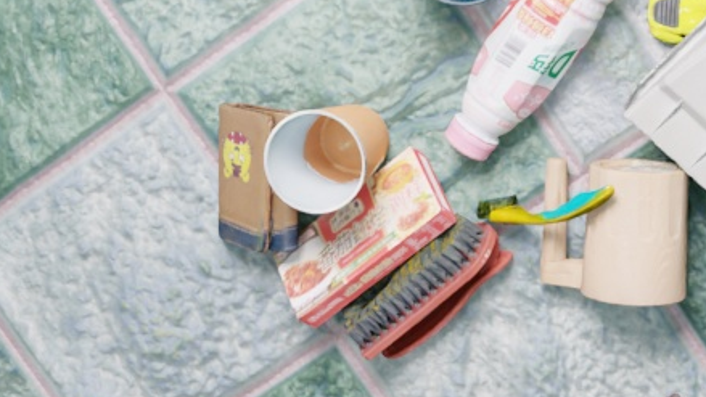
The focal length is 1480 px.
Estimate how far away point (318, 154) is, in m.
1.12
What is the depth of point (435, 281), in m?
1.17
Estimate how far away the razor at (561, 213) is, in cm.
114.9
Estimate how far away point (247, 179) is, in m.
1.18
